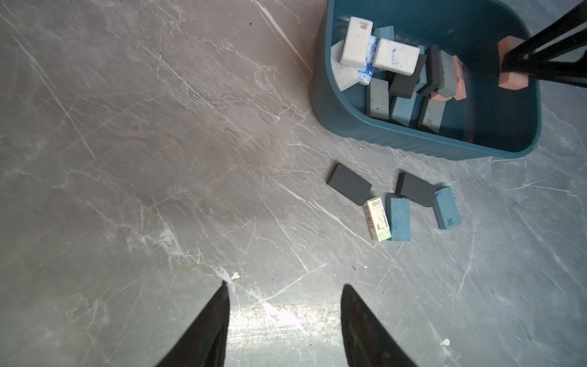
[request] In this frame rotated by 180 degrees, is the dark grey eraser located at (345, 181) to the left or right of the blue eraser located at (445, 205)?
[reply] Right
[request] If you subtract the horizontal image position of the blue eraser located at (445, 205) from that of the white eraser located at (353, 57), measured from the left edge, is the result positive?
[reply] No
[request] To bring the white eraser located at (353, 57) and the gripper together by moving only the white eraser located at (353, 57), which way should it go in the camera view: left or right?
[reply] Left
[request] Suppose the image is mirrored top-to-bottom; is the dark grey eraser located at (345, 181) then positioned higher in it than the white eraser located at (353, 57)?
[reply] Yes
[request] Which way should the gripper move sideways to back away from the dark grey eraser located at (345, 181), right or left, from the camera's view?
[reply] Left
[request] Poking the dark teal storage box located at (494, 119) so it moves toward the image's vertical centre line: right or left side?
[reply] Right
